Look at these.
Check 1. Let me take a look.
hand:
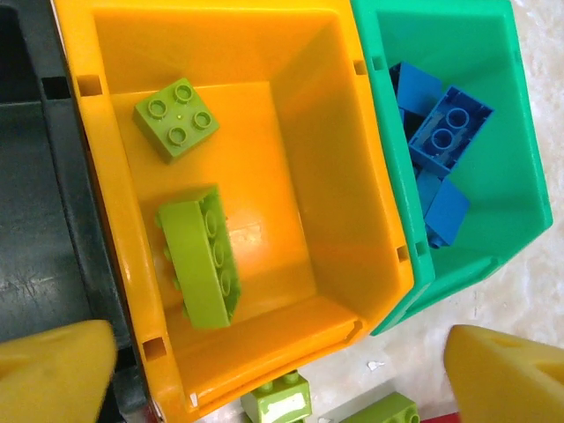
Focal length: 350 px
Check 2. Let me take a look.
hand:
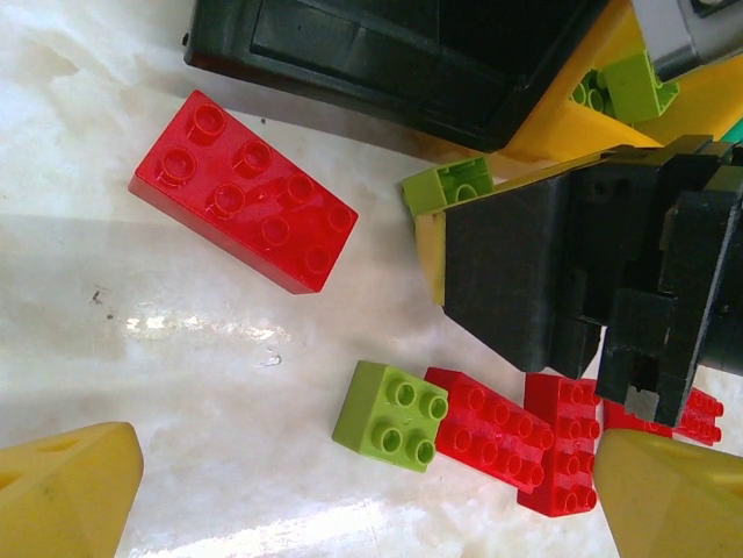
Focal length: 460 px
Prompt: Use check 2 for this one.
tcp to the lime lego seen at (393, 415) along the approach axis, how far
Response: about 5.5 centimeters

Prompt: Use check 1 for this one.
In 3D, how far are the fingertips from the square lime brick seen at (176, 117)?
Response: about 13.0 centimeters

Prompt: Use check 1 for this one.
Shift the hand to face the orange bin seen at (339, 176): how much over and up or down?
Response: right 3.1 centimeters / up 1.0 centimeters

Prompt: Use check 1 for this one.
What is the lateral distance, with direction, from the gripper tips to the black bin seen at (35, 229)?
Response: left 11.9 centimeters

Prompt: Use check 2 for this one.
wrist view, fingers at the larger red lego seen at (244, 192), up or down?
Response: up

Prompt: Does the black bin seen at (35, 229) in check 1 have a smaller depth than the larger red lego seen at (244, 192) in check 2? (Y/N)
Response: N

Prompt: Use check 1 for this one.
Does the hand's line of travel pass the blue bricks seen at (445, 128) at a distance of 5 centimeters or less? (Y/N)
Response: N

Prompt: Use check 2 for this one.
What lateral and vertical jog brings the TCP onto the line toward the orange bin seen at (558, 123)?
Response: right 7.3 centimeters / up 5.1 centimeters

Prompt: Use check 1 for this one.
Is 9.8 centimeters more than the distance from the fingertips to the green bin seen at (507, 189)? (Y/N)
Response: N

